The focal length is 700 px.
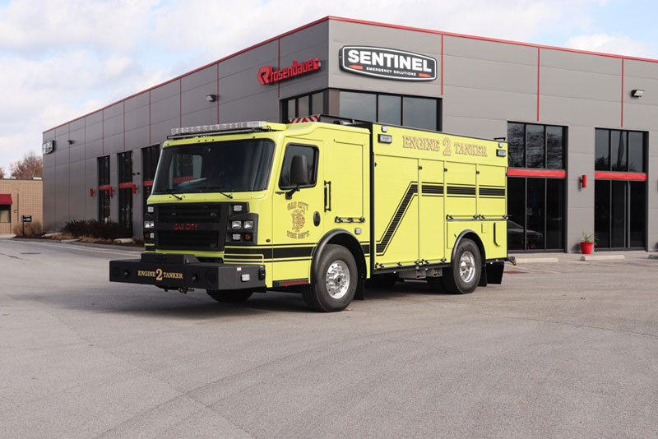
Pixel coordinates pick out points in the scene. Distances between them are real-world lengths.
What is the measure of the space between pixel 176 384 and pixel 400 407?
1946 millimetres

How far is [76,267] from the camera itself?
1942cm

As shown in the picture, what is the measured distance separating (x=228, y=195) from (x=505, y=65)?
1715cm

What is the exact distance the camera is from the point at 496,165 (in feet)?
45.5

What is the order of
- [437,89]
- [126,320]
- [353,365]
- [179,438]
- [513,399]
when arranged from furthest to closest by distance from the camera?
[437,89] → [126,320] → [353,365] → [513,399] → [179,438]

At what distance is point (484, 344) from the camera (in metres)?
7.71

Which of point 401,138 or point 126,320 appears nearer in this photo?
point 126,320

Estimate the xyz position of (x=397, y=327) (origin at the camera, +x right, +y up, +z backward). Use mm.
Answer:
(874, -1376, -8898)

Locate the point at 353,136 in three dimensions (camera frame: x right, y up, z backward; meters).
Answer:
(0.37, 1.26, -10.65)

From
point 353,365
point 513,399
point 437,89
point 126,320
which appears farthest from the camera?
point 437,89

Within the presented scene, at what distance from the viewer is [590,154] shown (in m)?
25.8

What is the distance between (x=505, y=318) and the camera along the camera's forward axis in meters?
9.73

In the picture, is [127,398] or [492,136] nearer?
[127,398]

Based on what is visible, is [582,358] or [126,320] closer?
[582,358]

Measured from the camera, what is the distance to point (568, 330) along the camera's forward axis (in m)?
8.73

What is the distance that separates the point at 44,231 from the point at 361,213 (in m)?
47.2

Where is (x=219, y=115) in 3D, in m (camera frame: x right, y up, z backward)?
(-4.31, 4.08, -27.45)

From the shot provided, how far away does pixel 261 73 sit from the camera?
2403cm

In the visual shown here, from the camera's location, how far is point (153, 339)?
316 inches

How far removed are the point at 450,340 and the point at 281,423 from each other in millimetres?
3552

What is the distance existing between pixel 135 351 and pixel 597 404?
4.51 meters

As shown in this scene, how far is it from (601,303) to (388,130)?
446cm

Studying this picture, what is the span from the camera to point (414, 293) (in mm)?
13203
